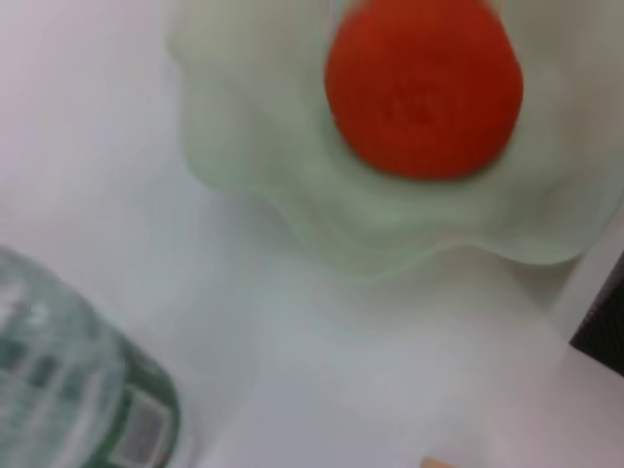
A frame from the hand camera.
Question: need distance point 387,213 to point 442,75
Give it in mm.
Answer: 65 mm.

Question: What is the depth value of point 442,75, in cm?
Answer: 23.6 cm.

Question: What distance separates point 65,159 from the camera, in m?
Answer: 0.302 m.

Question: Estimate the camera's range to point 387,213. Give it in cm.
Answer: 26.8 cm.

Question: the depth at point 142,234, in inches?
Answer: 10.9 in.

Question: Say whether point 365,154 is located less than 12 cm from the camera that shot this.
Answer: No.

